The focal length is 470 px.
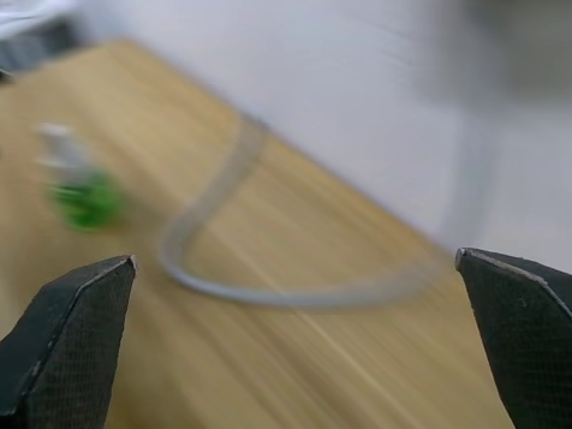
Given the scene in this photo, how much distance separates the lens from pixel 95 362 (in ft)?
0.249

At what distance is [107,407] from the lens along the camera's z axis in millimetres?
80

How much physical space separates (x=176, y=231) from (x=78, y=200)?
8.1cm

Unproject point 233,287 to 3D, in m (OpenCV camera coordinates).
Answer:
(-0.034, 0.048, 0.300)

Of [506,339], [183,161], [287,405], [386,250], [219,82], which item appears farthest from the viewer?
[219,82]

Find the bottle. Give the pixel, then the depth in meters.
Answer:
(81,189), 0.348 meters

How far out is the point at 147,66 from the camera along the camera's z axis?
549 millimetres

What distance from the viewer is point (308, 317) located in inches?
11.05

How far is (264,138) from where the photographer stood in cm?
41.3

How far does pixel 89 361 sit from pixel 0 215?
36.4 centimetres

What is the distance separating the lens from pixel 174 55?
0.561m

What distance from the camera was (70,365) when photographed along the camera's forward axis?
6.6 cm

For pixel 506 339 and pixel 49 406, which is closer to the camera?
pixel 49 406

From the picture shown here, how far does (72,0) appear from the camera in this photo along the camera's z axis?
784mm

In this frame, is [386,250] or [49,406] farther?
[386,250]

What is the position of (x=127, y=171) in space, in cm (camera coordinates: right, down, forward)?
(-13.8, -3.7, 40.0)

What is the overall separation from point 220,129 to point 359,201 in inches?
6.23
